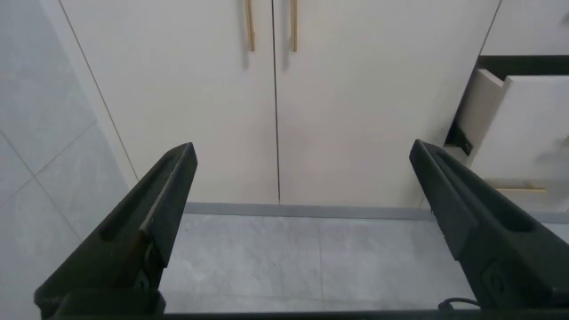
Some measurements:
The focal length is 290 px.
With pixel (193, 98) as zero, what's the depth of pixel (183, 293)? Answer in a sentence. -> That's about 13.2 cm.
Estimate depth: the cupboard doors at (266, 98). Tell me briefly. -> 64.3 cm, roughly.
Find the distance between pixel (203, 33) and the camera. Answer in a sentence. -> That's 56.1 cm.
